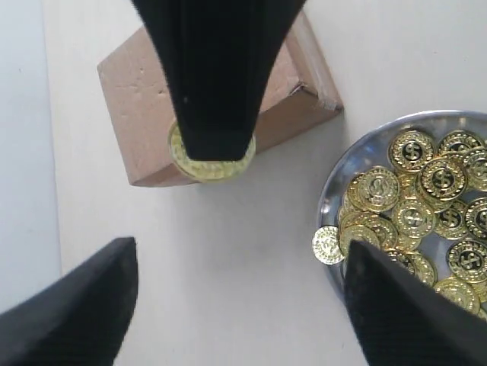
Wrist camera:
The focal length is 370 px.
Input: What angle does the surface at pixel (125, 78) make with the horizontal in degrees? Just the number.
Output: 1
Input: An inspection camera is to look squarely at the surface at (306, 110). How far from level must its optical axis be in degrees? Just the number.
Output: 0
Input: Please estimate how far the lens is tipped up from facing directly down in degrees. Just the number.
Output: 33
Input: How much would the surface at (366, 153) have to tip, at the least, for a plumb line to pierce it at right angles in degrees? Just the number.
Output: 26
